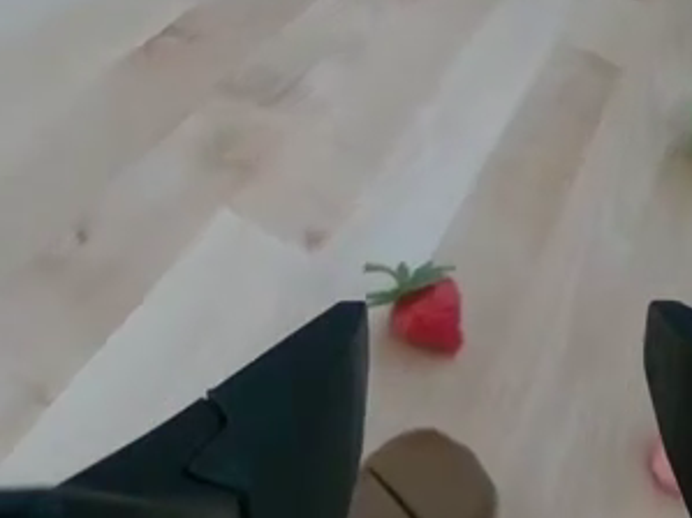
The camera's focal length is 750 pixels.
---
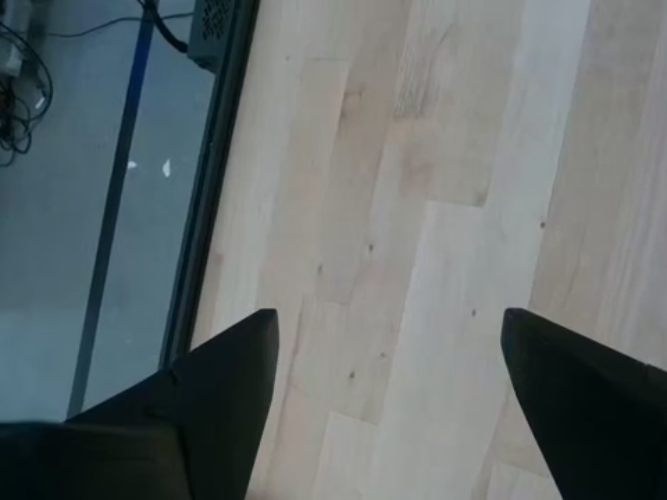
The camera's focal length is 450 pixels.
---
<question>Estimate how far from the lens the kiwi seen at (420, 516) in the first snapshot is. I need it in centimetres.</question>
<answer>around 25 centimeters</answer>
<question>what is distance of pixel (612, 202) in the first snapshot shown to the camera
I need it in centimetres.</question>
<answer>around 41 centimeters</answer>
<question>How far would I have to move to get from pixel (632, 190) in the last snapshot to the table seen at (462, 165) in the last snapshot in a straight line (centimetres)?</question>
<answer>around 12 centimeters</answer>
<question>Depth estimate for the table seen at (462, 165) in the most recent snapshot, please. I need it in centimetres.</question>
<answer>around 36 centimeters</answer>
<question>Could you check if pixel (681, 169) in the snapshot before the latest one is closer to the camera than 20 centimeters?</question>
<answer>no</answer>
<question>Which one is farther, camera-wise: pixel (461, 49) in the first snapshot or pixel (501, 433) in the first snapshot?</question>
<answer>pixel (461, 49) in the first snapshot</answer>
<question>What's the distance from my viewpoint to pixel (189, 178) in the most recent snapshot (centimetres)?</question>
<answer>around 155 centimeters</answer>
